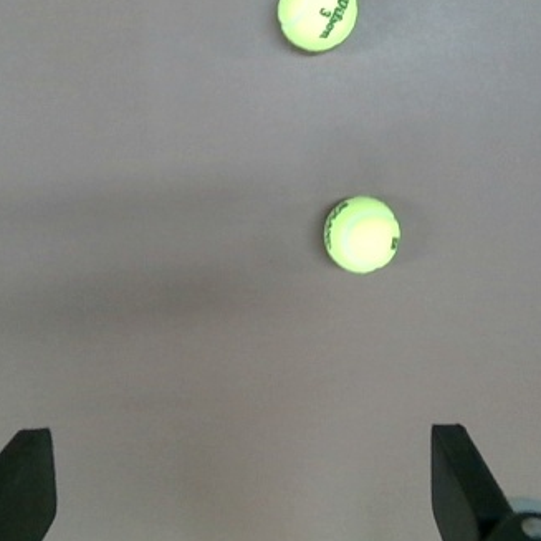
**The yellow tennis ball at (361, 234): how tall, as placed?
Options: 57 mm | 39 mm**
57 mm

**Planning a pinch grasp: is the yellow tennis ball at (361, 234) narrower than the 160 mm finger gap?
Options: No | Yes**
Yes

